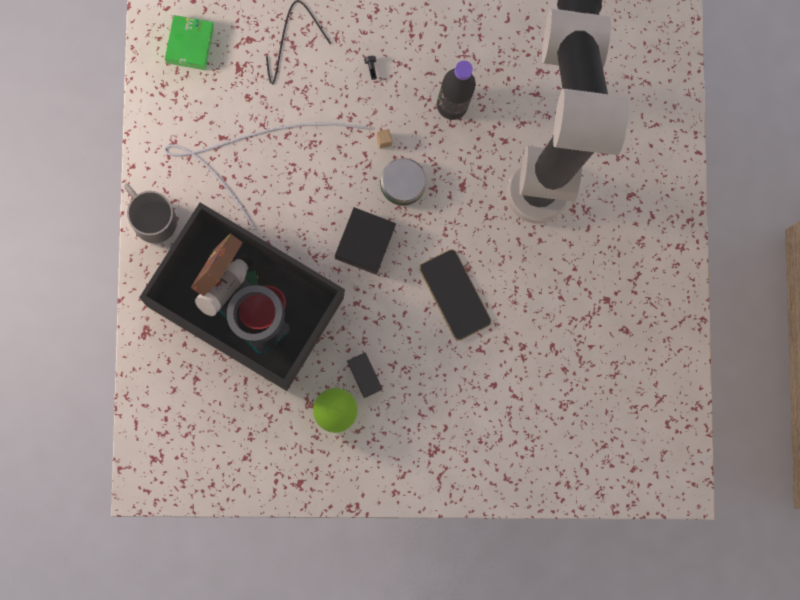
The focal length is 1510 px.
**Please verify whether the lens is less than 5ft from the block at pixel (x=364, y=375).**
nope

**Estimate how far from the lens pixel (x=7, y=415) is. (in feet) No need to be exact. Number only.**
11

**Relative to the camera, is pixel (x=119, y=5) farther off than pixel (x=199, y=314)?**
yep

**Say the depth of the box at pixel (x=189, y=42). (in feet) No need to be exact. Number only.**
9

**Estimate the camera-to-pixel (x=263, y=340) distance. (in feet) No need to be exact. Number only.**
9

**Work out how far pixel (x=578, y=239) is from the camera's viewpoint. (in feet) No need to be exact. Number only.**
9

